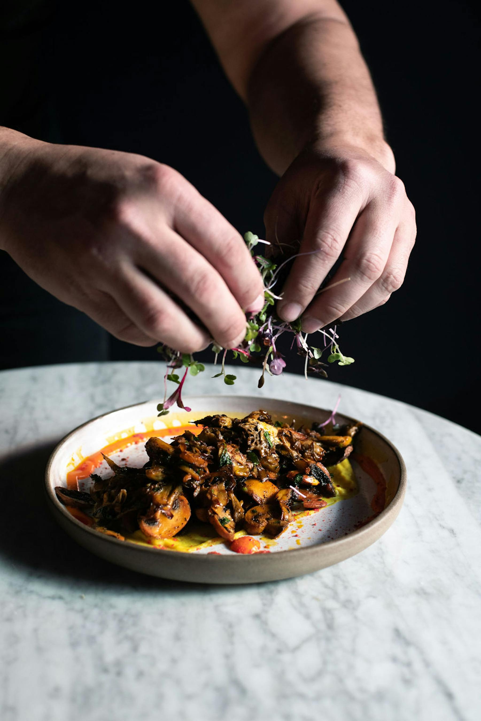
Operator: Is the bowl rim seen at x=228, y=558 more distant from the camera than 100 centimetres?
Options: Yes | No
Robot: No
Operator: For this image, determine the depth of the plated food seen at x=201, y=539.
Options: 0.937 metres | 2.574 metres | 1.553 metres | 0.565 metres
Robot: 0.565 metres
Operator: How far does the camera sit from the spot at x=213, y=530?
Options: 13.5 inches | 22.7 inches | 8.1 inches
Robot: 22.7 inches
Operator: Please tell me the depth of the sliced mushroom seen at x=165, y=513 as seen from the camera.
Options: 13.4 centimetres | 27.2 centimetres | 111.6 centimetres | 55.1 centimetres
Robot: 55.1 centimetres
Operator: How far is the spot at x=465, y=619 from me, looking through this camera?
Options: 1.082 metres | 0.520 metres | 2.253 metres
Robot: 0.520 metres
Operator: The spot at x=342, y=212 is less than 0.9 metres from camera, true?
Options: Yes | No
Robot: Yes
